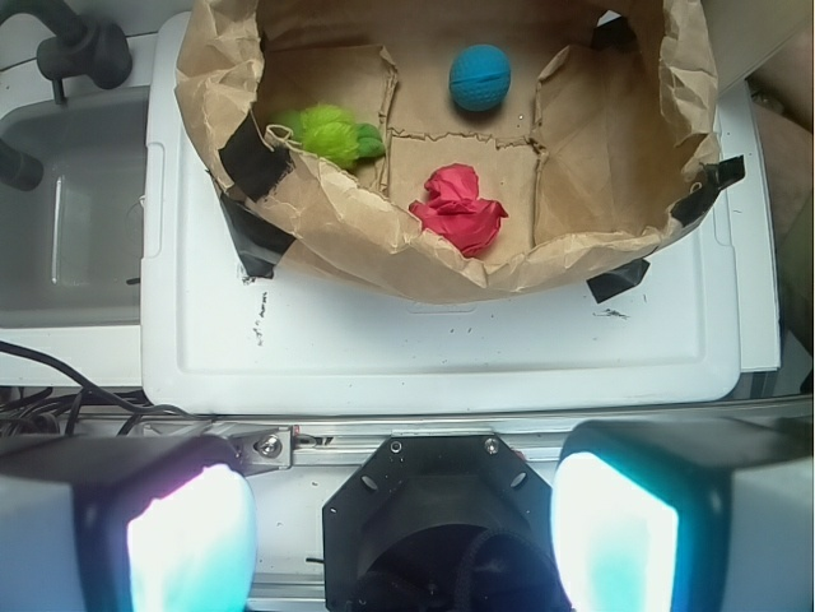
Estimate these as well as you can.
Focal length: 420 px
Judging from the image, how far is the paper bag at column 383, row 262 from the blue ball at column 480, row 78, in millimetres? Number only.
166
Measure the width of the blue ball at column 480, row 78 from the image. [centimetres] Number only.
3.9
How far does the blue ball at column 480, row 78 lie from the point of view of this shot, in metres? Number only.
0.262
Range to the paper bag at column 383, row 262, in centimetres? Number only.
17.5
